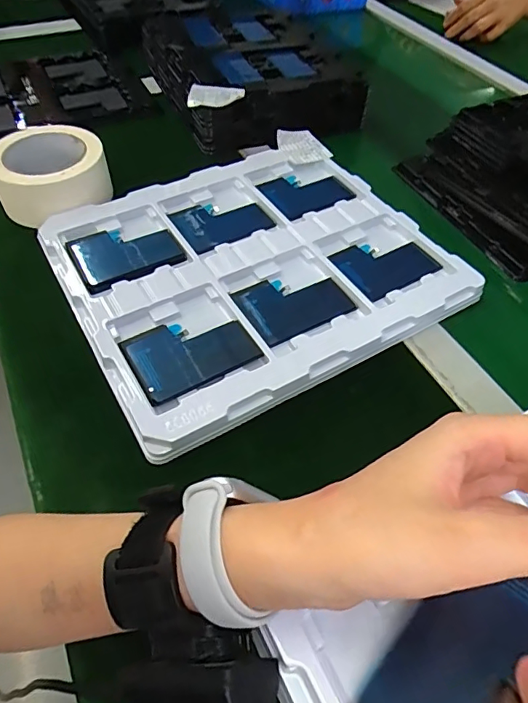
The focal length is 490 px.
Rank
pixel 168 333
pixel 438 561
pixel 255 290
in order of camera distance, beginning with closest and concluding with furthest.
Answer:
pixel 438 561 → pixel 168 333 → pixel 255 290

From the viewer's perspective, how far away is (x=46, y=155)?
0.512m

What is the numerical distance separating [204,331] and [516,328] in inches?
13.78

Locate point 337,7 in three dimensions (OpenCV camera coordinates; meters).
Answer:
(0.151, -0.702, 0.984)

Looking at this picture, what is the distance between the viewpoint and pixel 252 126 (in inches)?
23.98

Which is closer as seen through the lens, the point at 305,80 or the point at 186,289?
the point at 186,289

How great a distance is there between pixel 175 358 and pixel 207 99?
0.340m

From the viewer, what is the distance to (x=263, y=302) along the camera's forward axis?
0.436 m

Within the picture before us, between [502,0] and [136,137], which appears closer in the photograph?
[136,137]

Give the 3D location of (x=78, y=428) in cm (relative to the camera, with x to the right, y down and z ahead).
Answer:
(-14.0, 5.8, 37.7)

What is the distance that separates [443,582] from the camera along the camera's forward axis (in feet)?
0.513

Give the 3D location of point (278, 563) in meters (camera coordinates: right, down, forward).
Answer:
(0.005, 0.076, 0.179)

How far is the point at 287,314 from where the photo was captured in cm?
42.7

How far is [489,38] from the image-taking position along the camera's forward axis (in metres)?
0.869

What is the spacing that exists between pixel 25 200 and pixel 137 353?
8.94 inches

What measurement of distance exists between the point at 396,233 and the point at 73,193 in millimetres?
329

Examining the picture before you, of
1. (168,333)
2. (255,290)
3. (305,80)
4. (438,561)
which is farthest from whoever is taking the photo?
(305,80)

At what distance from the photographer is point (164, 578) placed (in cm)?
20.6

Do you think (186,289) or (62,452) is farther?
(186,289)

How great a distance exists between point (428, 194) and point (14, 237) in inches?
18.23

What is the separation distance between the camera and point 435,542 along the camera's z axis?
0.155m

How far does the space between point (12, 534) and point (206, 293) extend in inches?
9.56

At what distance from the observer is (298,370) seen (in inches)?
14.92
